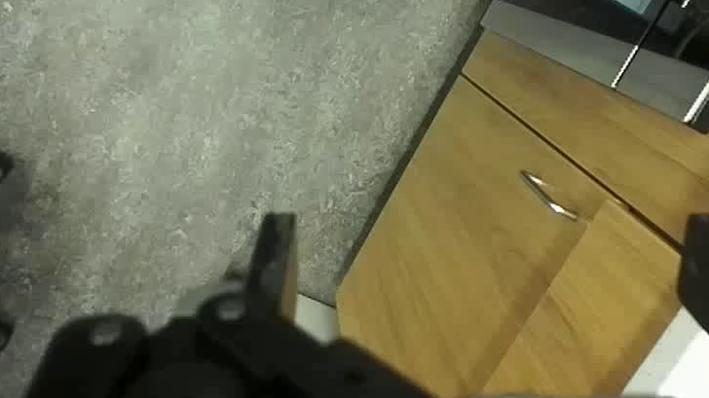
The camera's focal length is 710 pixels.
Seen from the camera, the surface at <422, 235> lies at a depth of 40.5 in.
The vector from the surface at <692, 262> to the surface at <422, 235> has a length of 34.3 in.
Seen from the camera, the surface at <210, 350> lies at a depth of 4.4 in.
The surface at <320, 193> sits 53.4 in from the camera.
Seen from the camera, the surface at <95, 20> lies at a depth of 47.6 in.
Between the surface at <534, 271> and the surface at <356, 248>, the greater distance from the camera belongs to the surface at <356, 248>.
The camera depth at the surface at <692, 262> is 6.2 in.
